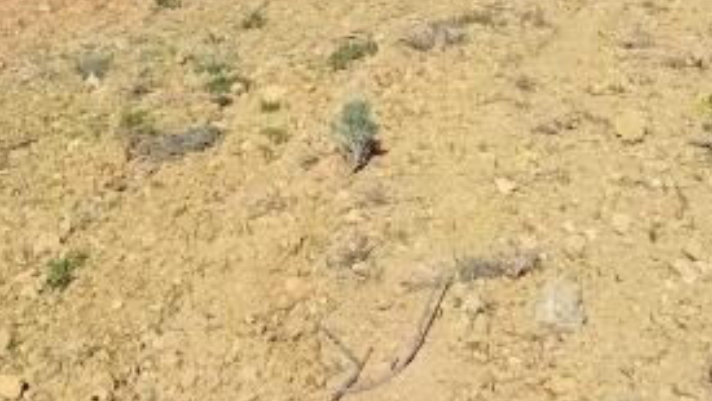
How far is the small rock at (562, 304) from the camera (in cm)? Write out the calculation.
Opposite edges: (534, 308), (584, 308)
Real size ≈ 14.6 cm
Size in pixels = 584 - 534 = 50 px
Focal length ≈ 1180 px
Depth = focal length · real size / size in pixels = 1180 · 14.6 / 50 = 344.6 cm
